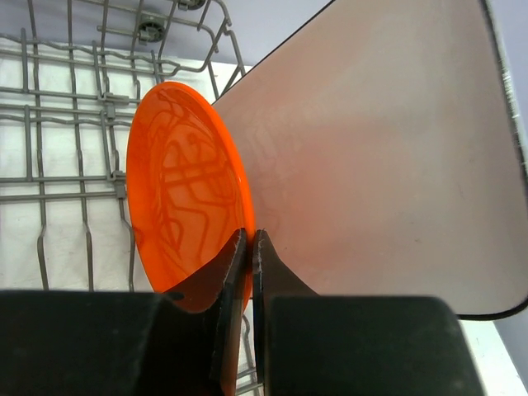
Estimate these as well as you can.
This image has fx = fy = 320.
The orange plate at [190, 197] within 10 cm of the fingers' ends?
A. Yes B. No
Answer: A
